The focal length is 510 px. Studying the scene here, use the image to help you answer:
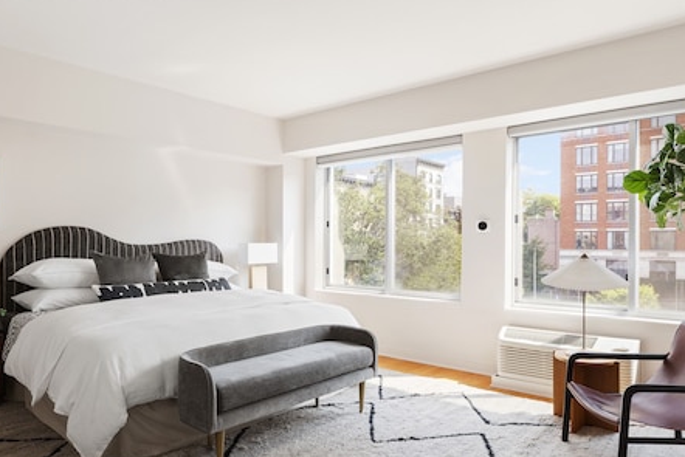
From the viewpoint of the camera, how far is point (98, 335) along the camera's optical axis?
9.23 ft

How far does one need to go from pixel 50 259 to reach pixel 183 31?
6.98 feet

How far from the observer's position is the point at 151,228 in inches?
203

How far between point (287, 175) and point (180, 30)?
259cm

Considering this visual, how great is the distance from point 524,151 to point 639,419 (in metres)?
2.76

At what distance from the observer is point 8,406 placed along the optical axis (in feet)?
12.3

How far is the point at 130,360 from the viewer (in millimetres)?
2662

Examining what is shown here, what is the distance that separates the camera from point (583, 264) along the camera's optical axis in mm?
3431

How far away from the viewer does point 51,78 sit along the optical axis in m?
4.20

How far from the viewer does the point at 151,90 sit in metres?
4.82

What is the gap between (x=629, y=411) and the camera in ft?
7.27

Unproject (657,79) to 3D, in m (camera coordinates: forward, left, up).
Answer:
(3.34, -2.12, 1.00)

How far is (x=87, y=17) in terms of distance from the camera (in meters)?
3.46

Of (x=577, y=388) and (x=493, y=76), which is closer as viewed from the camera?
(x=577, y=388)

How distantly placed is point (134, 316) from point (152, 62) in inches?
83.3

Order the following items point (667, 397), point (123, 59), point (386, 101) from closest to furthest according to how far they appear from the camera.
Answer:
point (667, 397) < point (123, 59) < point (386, 101)

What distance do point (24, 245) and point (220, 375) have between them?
8.34 feet

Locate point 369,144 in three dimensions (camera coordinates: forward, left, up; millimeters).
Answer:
(5401, -298, 870)

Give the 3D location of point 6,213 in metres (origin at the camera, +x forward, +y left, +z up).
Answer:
(4.27, 2.66, 0.11)

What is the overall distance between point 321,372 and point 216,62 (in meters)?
2.60

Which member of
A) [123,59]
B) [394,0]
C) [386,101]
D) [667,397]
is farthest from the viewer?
[386,101]

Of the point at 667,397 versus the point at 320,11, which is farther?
the point at 320,11

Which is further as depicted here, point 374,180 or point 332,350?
point 374,180
